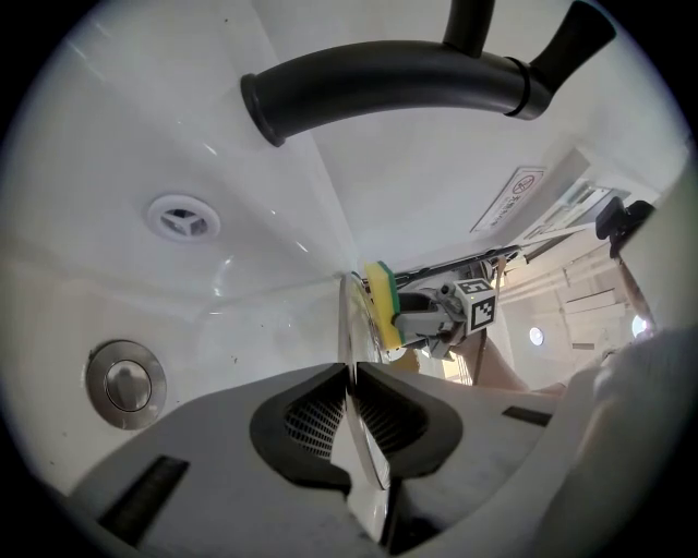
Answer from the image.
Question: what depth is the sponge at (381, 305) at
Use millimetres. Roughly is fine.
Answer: 238 mm.

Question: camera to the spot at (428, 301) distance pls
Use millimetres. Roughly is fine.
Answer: 305 mm.

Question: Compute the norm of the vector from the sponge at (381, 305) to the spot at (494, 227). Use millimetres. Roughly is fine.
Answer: 512 mm.

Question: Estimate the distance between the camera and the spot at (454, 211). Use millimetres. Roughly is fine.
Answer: 322 mm.

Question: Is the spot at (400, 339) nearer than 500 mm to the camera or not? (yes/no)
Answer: Yes.

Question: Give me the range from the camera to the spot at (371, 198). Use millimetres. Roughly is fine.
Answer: 242 mm.

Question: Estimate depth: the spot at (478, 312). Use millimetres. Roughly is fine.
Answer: 225 mm.

